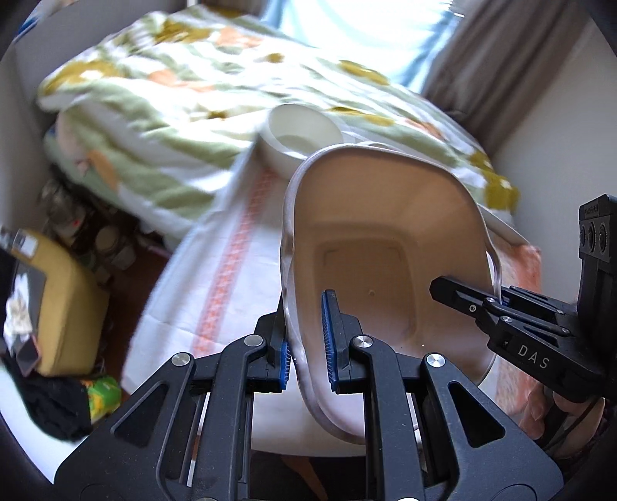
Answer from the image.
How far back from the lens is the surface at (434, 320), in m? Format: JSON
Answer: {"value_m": 0.158}
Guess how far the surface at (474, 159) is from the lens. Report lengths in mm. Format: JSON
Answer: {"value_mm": 883}
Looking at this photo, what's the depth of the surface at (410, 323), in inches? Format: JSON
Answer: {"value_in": 6.4}
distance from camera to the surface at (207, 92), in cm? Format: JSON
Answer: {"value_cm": 58.6}
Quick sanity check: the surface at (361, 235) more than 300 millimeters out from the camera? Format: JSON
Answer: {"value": false}
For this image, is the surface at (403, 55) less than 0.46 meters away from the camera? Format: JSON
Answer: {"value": false}
